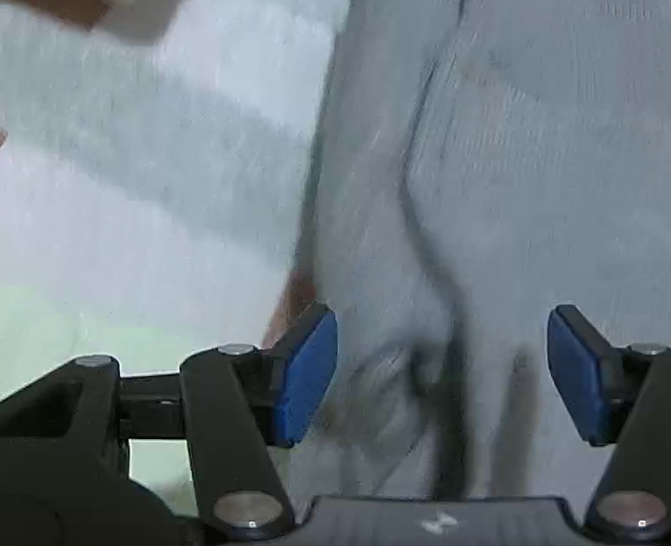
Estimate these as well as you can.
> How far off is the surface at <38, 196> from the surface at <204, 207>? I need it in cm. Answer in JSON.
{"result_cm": 7.4}
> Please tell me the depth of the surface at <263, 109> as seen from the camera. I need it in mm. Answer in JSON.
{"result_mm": 311}
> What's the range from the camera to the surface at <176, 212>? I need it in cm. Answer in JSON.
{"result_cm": 27.7}
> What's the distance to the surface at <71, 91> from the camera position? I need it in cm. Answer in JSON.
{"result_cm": 28.7}
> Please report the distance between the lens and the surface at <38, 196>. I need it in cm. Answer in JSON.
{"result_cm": 26.3}
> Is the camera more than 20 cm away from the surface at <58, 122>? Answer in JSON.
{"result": true}
